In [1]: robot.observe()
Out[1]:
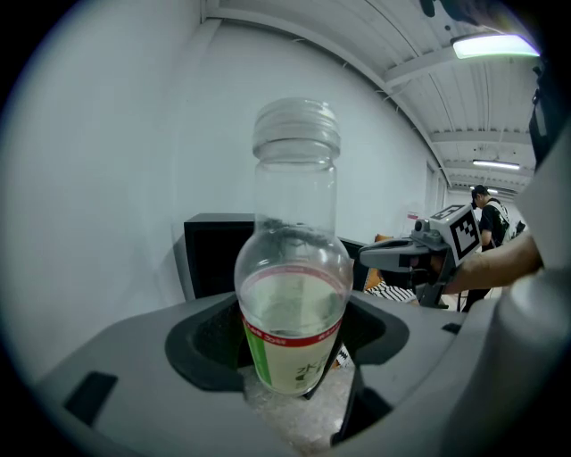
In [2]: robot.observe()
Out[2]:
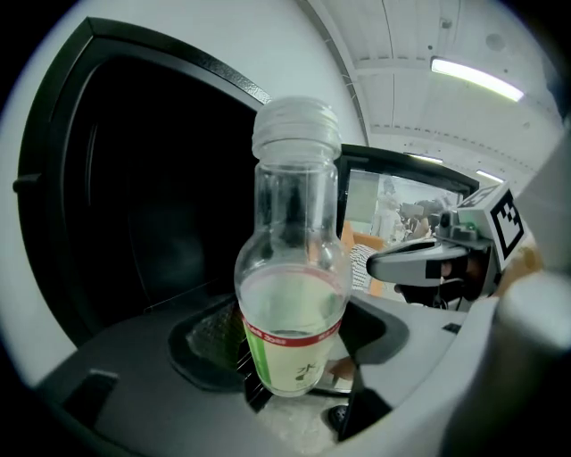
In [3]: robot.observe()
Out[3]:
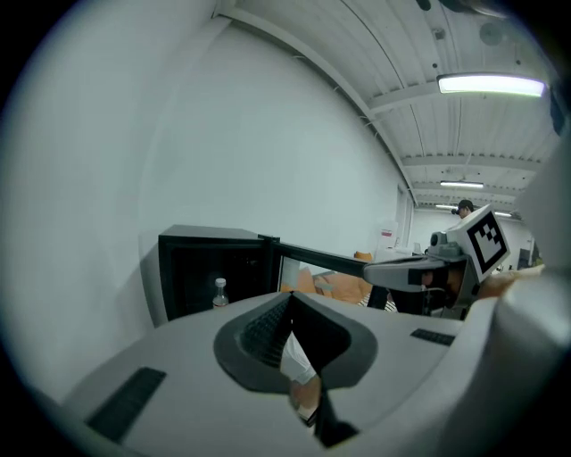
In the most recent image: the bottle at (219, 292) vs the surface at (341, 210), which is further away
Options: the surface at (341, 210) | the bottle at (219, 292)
the surface at (341, 210)
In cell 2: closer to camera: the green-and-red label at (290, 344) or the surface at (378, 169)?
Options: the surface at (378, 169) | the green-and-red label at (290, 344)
the green-and-red label at (290, 344)
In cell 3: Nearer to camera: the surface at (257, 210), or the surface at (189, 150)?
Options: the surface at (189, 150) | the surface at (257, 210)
the surface at (189, 150)
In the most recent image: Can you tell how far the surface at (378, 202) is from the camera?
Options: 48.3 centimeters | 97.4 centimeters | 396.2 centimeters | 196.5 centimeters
196.5 centimeters
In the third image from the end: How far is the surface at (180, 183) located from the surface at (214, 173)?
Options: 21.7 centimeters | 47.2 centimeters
21.7 centimeters
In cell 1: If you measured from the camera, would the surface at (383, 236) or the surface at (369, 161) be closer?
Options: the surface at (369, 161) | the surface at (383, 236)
the surface at (369, 161)
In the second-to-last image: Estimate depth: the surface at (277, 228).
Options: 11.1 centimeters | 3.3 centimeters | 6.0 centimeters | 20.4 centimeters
6.0 centimeters
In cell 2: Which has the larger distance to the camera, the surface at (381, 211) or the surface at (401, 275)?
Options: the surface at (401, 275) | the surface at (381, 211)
the surface at (381, 211)
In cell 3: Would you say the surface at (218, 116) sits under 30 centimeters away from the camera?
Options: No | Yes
No
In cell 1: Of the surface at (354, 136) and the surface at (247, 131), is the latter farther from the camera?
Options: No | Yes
No
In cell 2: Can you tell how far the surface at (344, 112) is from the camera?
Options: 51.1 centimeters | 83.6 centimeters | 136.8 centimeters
136.8 centimeters
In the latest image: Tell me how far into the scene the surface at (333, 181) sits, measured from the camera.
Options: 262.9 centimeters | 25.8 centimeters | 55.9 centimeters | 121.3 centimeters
121.3 centimeters
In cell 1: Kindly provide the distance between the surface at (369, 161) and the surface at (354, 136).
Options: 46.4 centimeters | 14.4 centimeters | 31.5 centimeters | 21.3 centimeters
31.5 centimeters
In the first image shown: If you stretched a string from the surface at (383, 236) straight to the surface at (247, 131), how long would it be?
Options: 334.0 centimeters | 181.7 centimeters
181.7 centimeters
